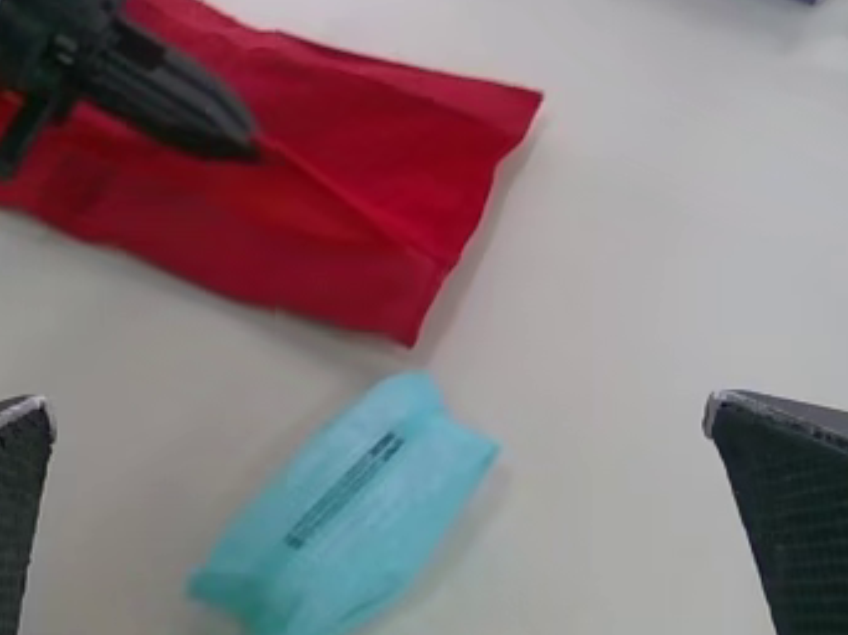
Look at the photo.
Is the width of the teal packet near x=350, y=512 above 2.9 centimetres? Yes.
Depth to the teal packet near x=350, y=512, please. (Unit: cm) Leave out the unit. 28.0
